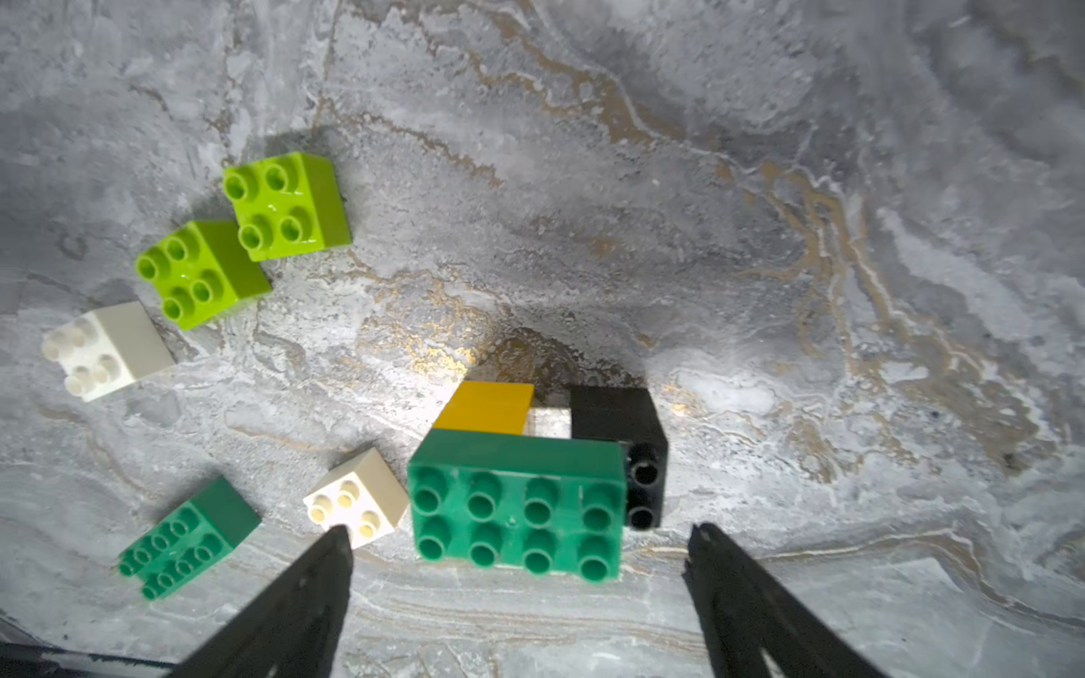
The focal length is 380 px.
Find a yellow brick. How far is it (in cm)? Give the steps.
Position in the image: (487, 408)
Edge pixels: (446, 404), (528, 409)
Apparent size = sqrt((528 - 446)^2 + (409 - 404)^2) = 82 px
Physical size: about 2.9 cm
Distance = focal length * physical size / apparent size = 380 * 2.9 / 82 = 13.4 cm
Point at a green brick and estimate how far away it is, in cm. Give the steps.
Position in the image: (514, 500)
Edge pixels: (411, 497), (623, 513)
Apparent size = sqrt((623 - 411)^2 + (513 - 497)^2) = 213 px
Physical size: about 5.7 cm
Distance = focal length * physical size / apparent size = 380 * 5.7 / 213 = 10.2 cm
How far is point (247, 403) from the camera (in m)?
0.185
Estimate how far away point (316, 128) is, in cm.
14.9
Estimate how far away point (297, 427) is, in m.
0.185
